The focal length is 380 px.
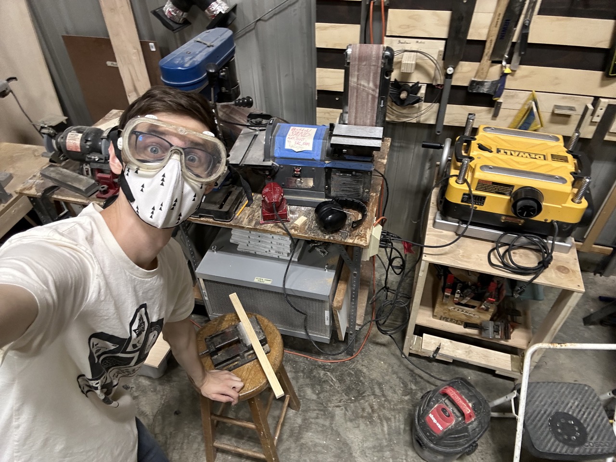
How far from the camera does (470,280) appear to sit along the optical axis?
1.99m

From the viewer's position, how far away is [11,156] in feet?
6.94

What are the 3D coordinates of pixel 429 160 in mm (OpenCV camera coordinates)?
(731, -426, 2289)

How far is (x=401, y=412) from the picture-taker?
192 centimetres

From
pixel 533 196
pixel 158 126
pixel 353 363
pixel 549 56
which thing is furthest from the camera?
pixel 353 363

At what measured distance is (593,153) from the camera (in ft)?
6.50

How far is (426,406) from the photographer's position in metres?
1.66

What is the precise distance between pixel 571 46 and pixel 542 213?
2.68 feet

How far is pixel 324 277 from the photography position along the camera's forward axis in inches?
71.6

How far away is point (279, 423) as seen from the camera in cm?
176

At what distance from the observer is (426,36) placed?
1.82m

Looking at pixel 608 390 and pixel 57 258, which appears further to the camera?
pixel 608 390

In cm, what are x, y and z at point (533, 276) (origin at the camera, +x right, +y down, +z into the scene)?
(92, 18, 154)

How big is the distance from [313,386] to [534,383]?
1.04 meters

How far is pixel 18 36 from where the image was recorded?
2.28m

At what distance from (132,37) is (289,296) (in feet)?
5.65

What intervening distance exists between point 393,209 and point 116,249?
205 centimetres

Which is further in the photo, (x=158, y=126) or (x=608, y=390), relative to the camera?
(x=608, y=390)

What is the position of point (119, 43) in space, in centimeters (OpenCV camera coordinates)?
(-109, -108, 218)

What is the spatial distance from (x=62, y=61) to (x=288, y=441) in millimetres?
2678

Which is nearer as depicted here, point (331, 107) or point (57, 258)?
point (57, 258)

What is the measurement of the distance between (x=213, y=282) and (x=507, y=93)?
176cm

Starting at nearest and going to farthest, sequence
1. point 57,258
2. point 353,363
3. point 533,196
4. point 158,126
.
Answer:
point 57,258
point 158,126
point 533,196
point 353,363
